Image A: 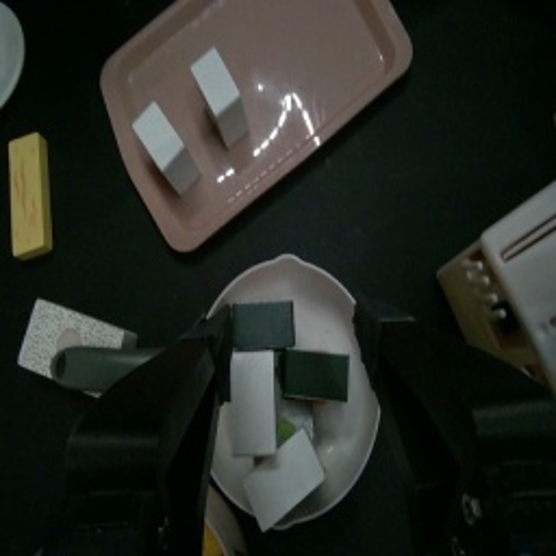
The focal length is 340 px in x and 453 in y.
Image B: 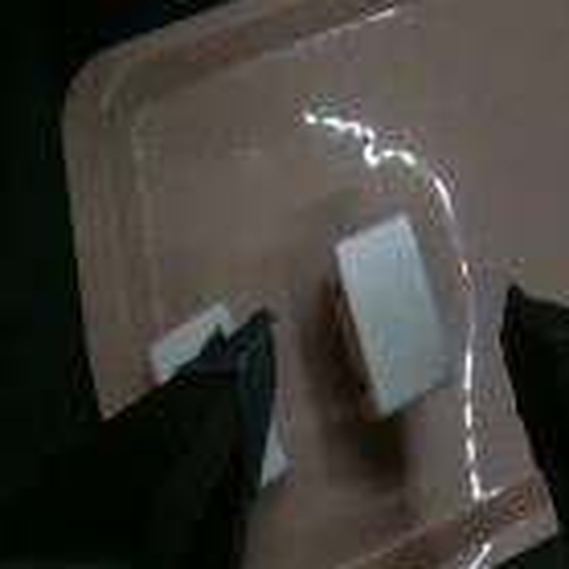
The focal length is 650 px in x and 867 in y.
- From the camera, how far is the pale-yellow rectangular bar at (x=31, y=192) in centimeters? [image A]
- 27.5 centimetres
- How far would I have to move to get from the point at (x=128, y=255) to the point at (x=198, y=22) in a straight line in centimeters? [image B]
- 6.1 centimetres
